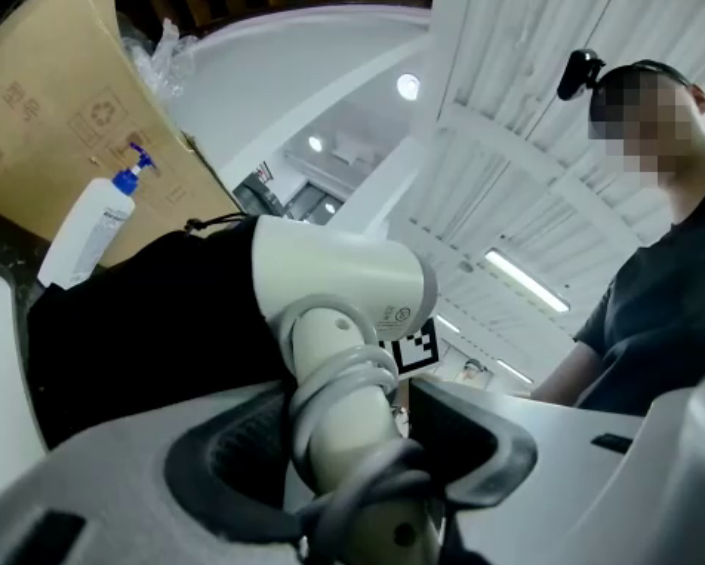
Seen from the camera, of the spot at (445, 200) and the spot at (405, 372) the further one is the spot at (445, 200).
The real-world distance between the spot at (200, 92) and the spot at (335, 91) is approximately 68.0 centimeters.
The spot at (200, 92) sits 74.0 centimeters from the camera.
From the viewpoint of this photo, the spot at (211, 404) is 7.2 centimeters away.
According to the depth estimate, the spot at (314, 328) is 10.6 centimeters from the camera.
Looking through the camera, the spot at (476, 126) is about 139.2 centimeters away.
